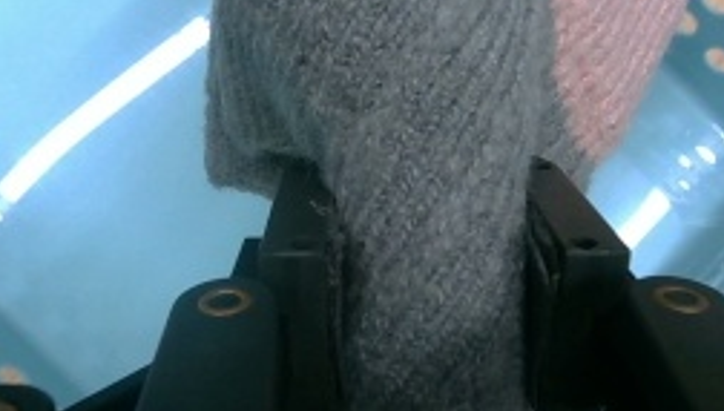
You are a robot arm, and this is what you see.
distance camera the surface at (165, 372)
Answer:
6.4 centimeters
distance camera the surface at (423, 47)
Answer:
8.4 centimeters
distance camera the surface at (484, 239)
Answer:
8.4 centimeters
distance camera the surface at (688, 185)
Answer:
19.4 centimeters
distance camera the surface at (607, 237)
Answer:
8.1 centimeters
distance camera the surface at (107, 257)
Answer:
18.6 centimeters
